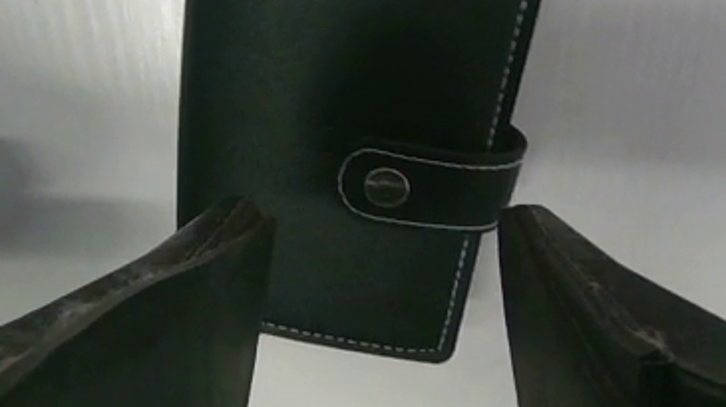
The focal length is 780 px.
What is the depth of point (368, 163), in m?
0.177
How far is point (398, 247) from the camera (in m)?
0.186
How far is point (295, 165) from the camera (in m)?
0.180
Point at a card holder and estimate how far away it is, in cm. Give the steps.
Pixel: (357, 40)
Edges: (181, 110), (523, 148)
Apparent size = √((523 − 181)² + (148 − 110)²) = 344 px
Physical size ≈ 7.9 cm
Distance = focal length × physical size ÷ apparent size = 780 × 7.9 ÷ 344 = 17.9 cm
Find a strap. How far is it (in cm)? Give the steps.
Pixel: (396, 183)
Edges: (341, 196), (515, 177)
Apparent size = √((515 − 341)² + (196 − 177)²) = 175 px
Physical size ≈ 4.0 cm
Distance = focal length × physical size ÷ apparent size = 780 × 4.0 ÷ 175 = 17.8 cm
